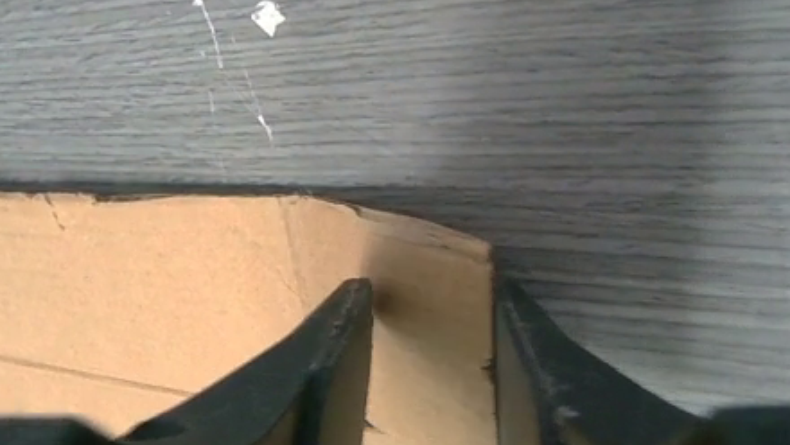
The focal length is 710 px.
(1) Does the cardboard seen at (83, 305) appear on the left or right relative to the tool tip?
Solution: left
